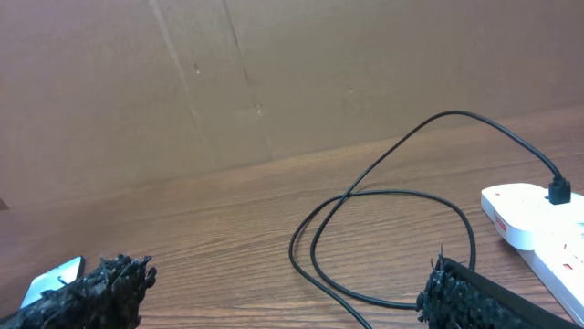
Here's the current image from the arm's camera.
Measured from the camera, the point at x=450, y=151 is 0.504 m away.
Of the point at x=234, y=110 and the point at x=265, y=277, nearest the camera position is the point at x=265, y=277.
A straight line from the point at x=265, y=277 to the point at x=234, y=110 would be 0.384 m long.
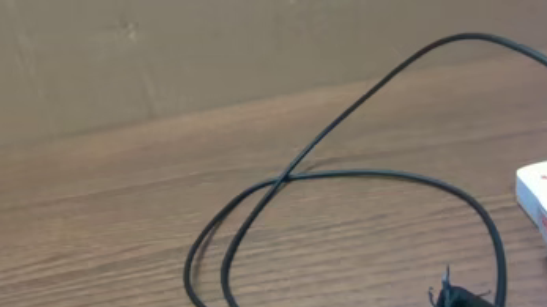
Measured from the camera, the point at x=40, y=260 is 0.429 m away.
Of the point at x=366, y=279 and the point at x=164, y=109, nearest the camera position is the point at x=366, y=279.
A straight line from the point at x=483, y=270 to the point at x=366, y=279 would be 0.071 m long.
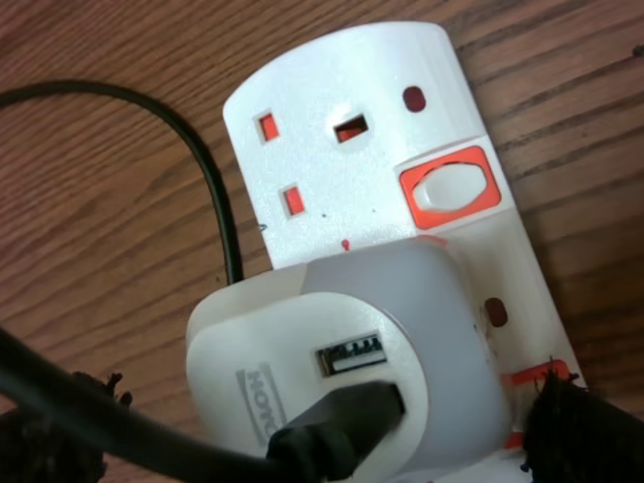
Measured from the camera, the point at x=46, y=185 is 0.199 m away.
A straight line from the point at x=505, y=360 to the point at x=200, y=161 would be 0.120 m long.
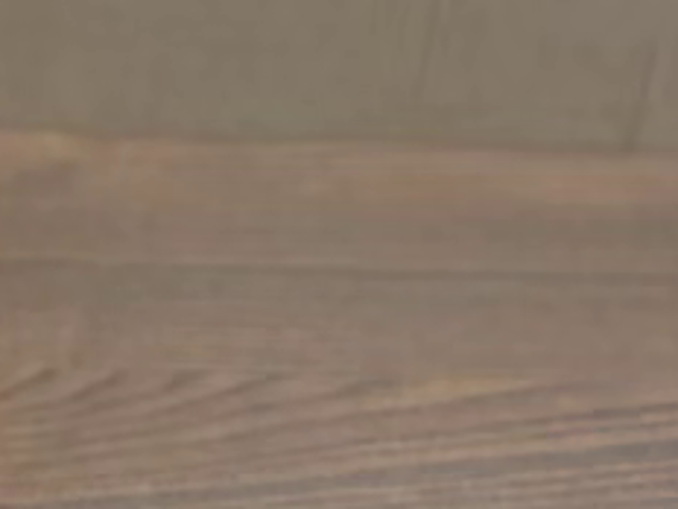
Measured from the camera, the point at x=130, y=437 is 0.359 m away.
A straight line from the point at x=159, y=95 to the point at x=179, y=329 would be 0.233 m long.
